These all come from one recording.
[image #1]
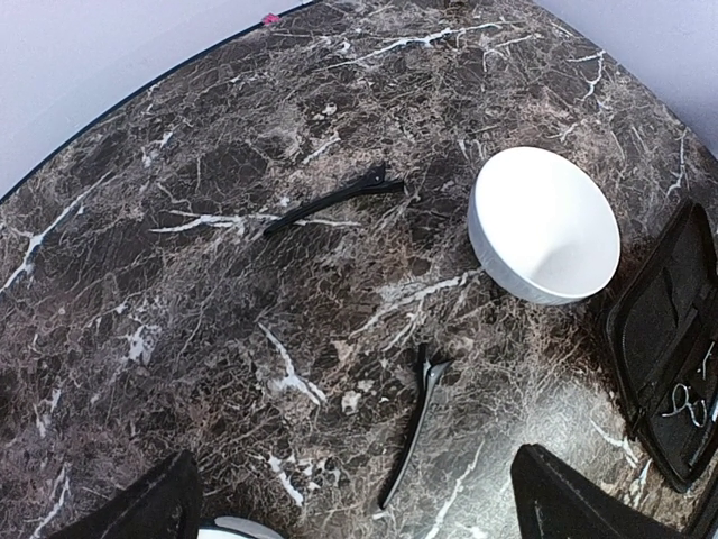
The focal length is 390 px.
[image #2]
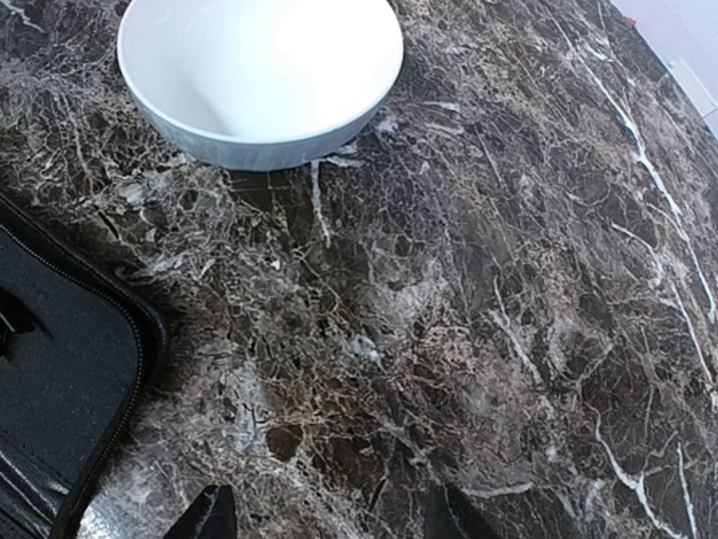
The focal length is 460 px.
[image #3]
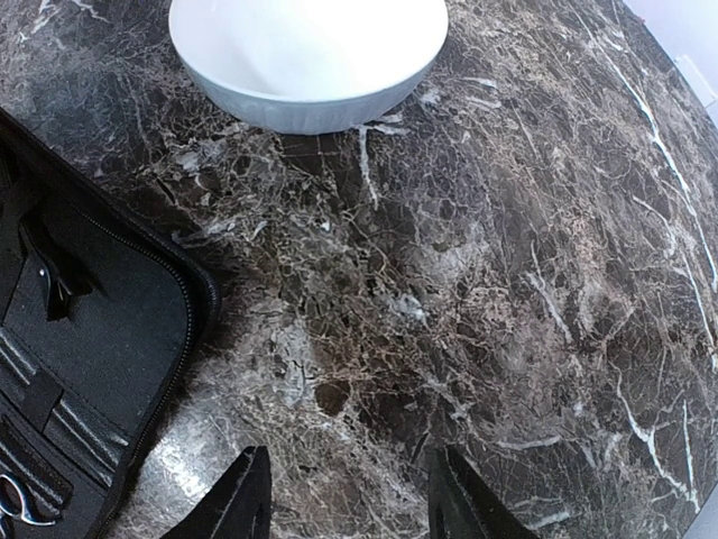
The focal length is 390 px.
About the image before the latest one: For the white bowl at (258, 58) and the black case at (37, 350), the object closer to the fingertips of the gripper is the black case.
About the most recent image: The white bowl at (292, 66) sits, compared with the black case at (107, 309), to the right in the photo.
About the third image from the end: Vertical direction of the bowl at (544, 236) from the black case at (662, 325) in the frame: up
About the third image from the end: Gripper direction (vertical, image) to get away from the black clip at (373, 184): down.
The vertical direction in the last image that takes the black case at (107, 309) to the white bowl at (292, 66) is up.
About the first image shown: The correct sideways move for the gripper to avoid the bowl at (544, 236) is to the left.
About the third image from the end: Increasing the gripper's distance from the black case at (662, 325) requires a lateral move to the left.
